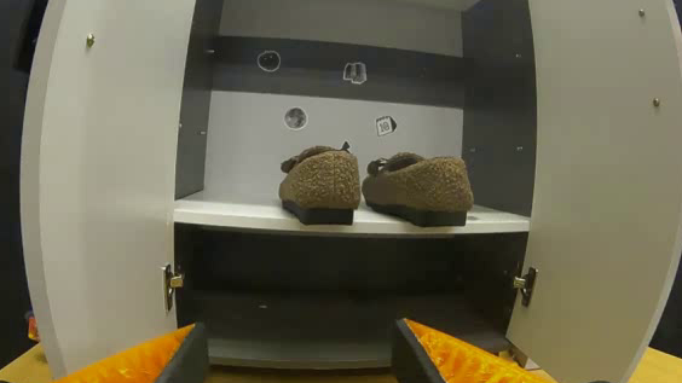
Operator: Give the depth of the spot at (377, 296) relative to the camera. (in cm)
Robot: 68 centimetres
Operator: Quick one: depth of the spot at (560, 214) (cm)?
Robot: 41 centimetres
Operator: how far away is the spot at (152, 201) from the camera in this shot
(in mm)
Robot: 339 millimetres
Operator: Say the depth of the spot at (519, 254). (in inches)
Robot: 20 inches
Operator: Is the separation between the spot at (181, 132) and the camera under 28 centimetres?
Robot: no
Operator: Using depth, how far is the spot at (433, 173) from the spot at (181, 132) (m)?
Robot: 0.34 metres
